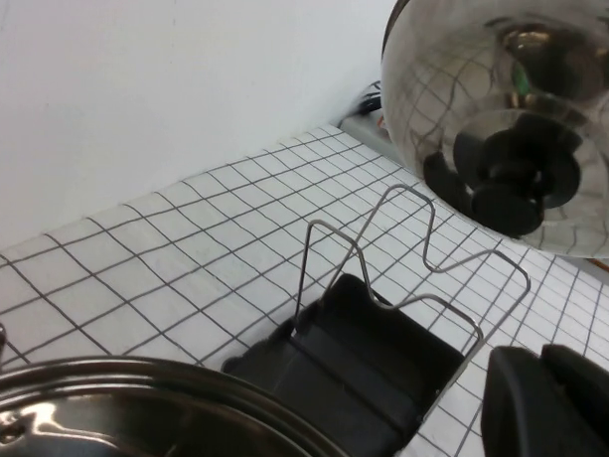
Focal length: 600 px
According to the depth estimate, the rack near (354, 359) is 50.5 cm from the camera.
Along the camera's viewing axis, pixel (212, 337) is 46.6 cm out.
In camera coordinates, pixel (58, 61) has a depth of 41.3 cm.
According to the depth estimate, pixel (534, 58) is 27.0 cm from the camera.
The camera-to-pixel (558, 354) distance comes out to 10.6 cm.
